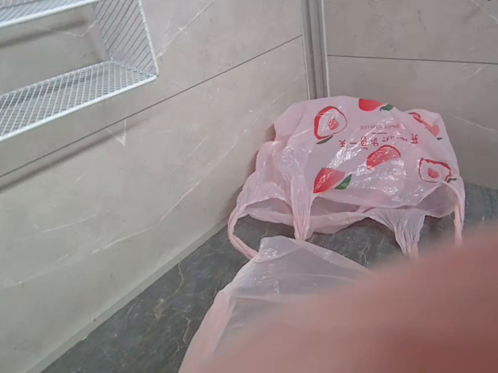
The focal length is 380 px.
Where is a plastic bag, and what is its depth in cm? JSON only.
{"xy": [355, 160], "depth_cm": 62.9}
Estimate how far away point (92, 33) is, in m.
0.472
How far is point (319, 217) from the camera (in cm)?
59.1
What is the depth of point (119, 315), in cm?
54.1
